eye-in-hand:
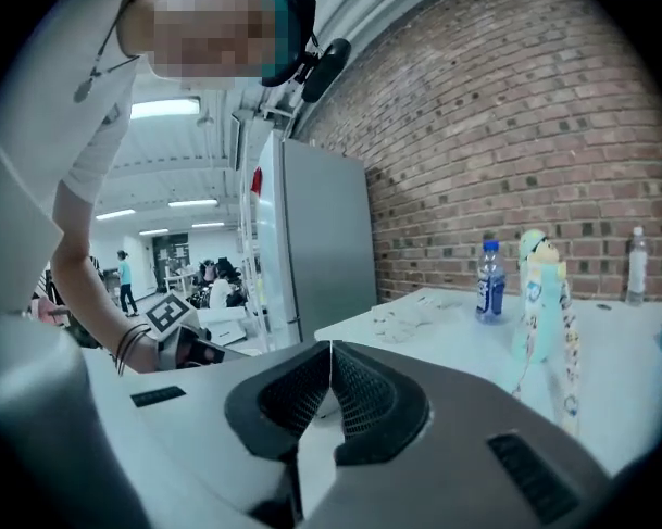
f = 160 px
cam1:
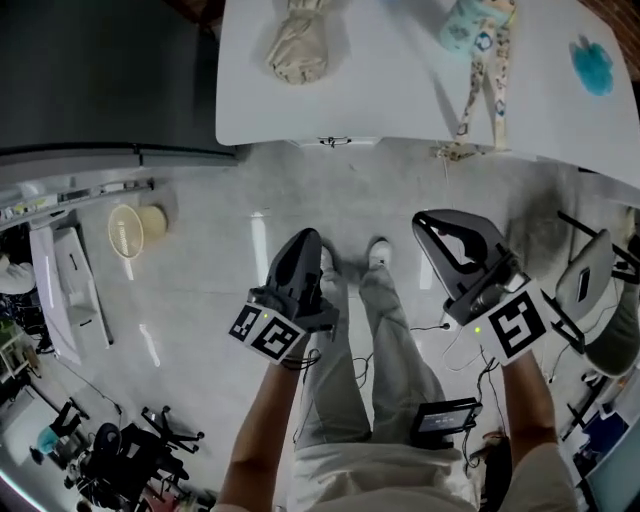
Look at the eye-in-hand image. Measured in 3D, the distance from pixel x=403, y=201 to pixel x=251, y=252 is 98.8 centimetres.
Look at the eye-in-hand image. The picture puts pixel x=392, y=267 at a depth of 88.8 centimetres.
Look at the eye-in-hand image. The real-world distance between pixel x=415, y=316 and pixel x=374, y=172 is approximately 86.9 centimetres.
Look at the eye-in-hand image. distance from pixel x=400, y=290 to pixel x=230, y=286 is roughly 309.2 centimetres
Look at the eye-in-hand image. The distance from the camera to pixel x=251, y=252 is 106.0 centimetres.
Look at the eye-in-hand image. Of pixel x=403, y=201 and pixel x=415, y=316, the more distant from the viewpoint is pixel x=403, y=201.
